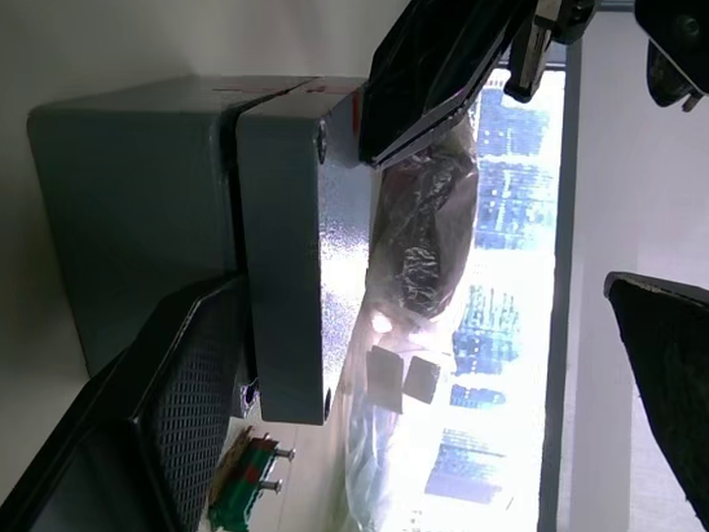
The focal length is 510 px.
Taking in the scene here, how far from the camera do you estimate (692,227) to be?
0.765 metres

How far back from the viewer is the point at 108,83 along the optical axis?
0.338ft

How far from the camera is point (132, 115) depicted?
85mm

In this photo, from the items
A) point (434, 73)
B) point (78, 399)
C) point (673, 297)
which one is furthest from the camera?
point (434, 73)

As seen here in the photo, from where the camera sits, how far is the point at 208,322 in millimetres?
77

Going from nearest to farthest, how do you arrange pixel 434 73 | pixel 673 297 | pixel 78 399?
1. pixel 78 399
2. pixel 673 297
3. pixel 434 73

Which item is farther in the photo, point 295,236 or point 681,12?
point 681,12

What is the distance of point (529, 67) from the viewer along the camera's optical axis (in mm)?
151

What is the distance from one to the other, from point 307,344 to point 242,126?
4.3 centimetres

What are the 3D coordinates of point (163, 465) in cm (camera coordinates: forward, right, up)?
(6.3, -2.4, -2.5)

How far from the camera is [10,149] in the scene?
3.27 inches

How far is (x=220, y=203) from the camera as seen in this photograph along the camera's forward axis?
89mm

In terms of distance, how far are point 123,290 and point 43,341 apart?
0.060 ft

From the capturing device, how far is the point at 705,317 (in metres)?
0.072

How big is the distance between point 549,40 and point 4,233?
138 millimetres

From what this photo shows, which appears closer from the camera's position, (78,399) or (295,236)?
(78,399)

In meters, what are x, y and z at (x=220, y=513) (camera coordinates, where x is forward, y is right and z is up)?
(0.207, -0.055, -0.101)

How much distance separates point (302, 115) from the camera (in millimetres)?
87

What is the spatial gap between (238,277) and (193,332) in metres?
0.023

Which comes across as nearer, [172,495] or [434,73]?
[172,495]

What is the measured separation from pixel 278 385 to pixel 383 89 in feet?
0.225

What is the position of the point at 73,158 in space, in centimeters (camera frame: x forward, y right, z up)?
(8.5, -4.8, 1.8)
